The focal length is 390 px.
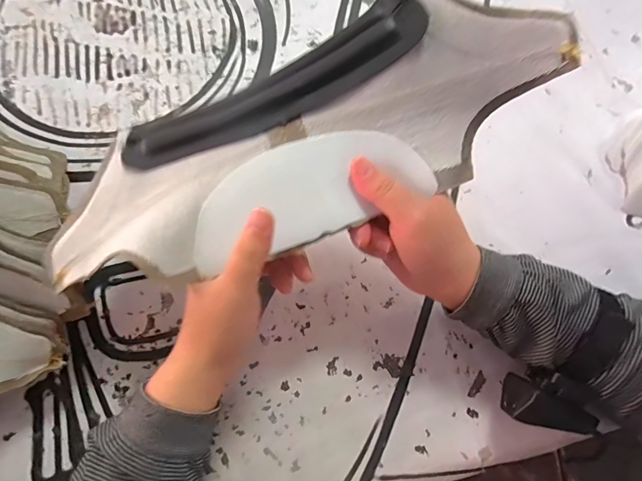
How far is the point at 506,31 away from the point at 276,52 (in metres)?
0.284

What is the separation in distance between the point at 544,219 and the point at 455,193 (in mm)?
92

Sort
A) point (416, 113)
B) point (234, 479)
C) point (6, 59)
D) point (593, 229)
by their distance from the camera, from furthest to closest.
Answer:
point (6, 59) → point (593, 229) → point (234, 479) → point (416, 113)

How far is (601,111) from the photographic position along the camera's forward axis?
45.0cm

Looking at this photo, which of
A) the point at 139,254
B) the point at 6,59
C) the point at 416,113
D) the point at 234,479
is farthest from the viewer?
the point at 6,59

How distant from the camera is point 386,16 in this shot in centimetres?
26.8

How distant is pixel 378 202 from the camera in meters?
0.270

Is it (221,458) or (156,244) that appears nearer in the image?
(156,244)

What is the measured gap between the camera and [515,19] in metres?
0.247

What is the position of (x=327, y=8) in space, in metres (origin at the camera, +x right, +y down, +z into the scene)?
(0.008, -0.286, 0.484)

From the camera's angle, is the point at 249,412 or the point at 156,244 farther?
the point at 249,412

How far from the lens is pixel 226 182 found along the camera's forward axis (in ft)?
0.863

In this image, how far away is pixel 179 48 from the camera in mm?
452

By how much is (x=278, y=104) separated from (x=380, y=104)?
73 mm

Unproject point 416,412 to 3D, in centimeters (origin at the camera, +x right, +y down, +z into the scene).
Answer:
(8.1, 14.5, 33.2)

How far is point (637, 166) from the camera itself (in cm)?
41.4

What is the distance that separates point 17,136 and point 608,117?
0.644 m

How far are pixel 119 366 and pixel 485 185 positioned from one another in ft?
1.270

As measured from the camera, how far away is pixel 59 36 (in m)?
0.451

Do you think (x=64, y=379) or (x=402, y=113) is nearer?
(x=402, y=113)

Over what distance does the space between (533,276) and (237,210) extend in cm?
21.7

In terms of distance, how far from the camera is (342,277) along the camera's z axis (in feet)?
1.210

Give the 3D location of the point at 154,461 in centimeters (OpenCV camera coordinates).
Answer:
(-10.6, 14.1, 25.0)
